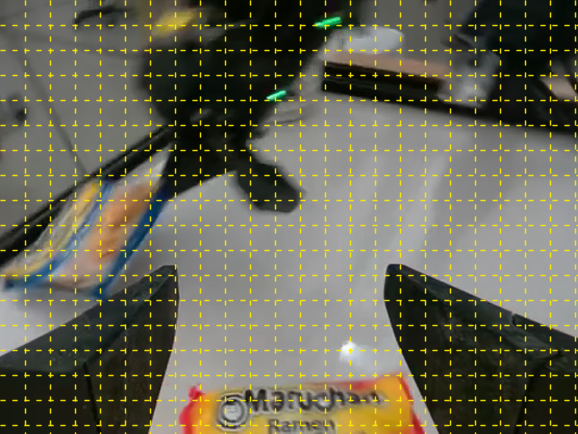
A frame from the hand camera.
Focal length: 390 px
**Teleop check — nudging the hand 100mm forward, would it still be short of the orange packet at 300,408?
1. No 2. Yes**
1

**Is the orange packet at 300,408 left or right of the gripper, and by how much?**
19mm to the right

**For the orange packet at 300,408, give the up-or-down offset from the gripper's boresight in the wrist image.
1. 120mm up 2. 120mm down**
2

